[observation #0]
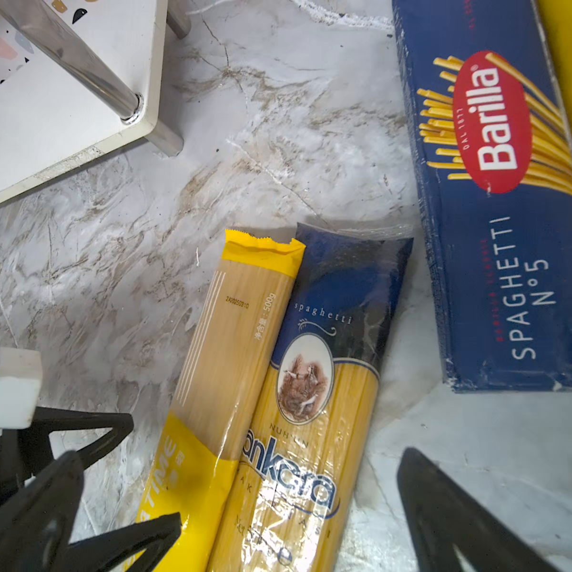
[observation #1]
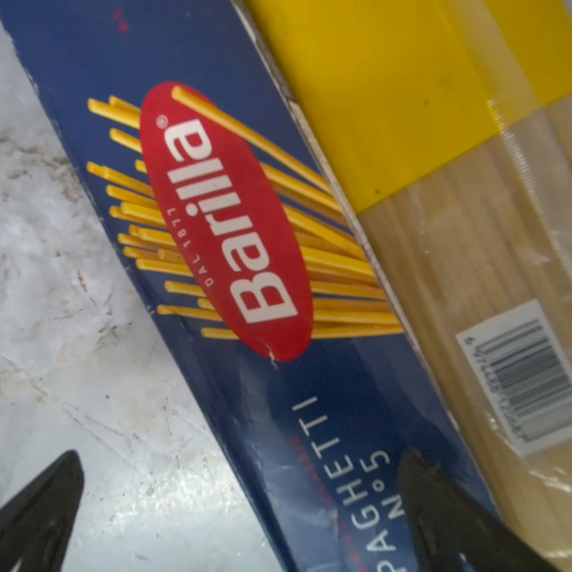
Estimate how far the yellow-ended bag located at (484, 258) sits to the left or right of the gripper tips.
2.9 inches right
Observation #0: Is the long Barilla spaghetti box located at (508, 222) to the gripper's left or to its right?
Right
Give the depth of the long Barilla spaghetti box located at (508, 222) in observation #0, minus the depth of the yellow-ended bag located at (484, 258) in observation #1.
2.8 inches
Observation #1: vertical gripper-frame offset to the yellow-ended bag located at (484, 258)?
2.0 inches up
